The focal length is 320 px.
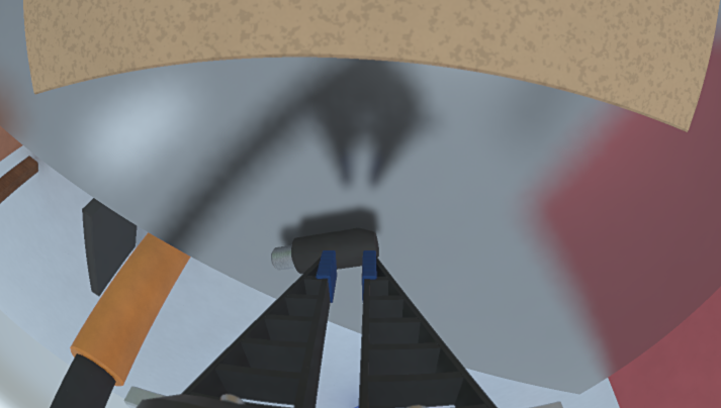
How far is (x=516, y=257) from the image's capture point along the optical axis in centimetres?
16.4

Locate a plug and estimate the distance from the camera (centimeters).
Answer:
(314, 244), 14.9 centimeters

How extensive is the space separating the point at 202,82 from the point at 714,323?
65.4cm

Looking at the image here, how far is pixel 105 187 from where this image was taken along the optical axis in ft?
0.505

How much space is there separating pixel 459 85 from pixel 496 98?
1.6 centimetres

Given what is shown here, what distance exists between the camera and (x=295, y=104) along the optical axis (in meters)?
0.126

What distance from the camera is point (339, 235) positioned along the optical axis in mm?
149

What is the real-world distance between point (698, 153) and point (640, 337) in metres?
0.212

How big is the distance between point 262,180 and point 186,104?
5.1cm

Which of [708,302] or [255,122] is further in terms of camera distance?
[708,302]

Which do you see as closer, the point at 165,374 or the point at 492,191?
the point at 492,191

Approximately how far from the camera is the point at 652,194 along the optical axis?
13.4 centimetres

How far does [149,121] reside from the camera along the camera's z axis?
13.2 cm

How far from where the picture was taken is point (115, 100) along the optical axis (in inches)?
4.93

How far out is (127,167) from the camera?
14.6cm

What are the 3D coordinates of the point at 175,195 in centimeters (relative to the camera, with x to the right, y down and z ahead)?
(-9.9, -0.5, 15.4)

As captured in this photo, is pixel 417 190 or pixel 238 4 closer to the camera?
pixel 238 4

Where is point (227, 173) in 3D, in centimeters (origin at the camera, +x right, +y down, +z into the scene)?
(-6.4, -1.5, 14.6)
